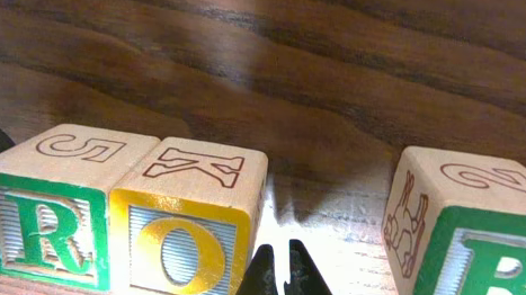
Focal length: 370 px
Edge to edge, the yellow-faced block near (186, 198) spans 0.030m.
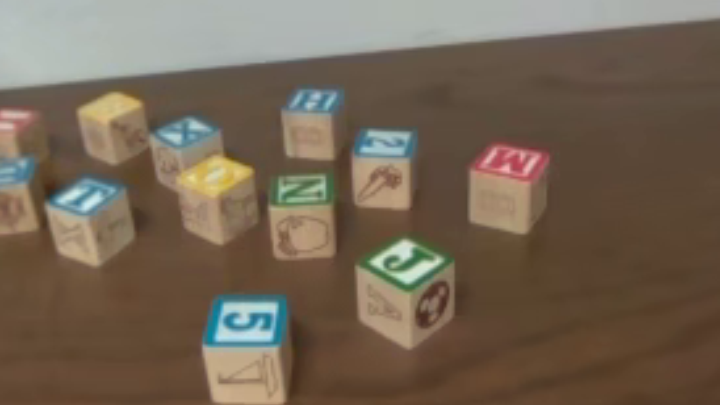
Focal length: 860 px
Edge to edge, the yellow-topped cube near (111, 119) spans 0.039m.
